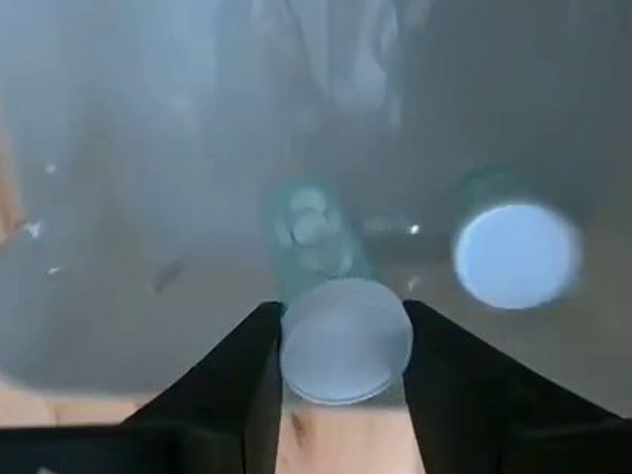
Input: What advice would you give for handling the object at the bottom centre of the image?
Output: It should be gripped evenly on both sides with gentle pressure so that it does not slip or tilt.
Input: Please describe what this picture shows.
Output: Two dark gripper fingers are positioned around a round white top on a greenish translucent object, with a second white-topped object to the right, over a greyish, shiny surface with light wood visible at the edges.
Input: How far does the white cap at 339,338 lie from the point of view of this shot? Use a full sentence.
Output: The photo places the white cap at 339,338 at a depth of 91 mm.
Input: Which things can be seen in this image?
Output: Two round white tops with greenish translucent parts, two dark gripper fingers, a greyish shiny surface and light wood are visible.
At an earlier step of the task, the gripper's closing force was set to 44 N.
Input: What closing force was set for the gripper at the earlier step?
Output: 44 N
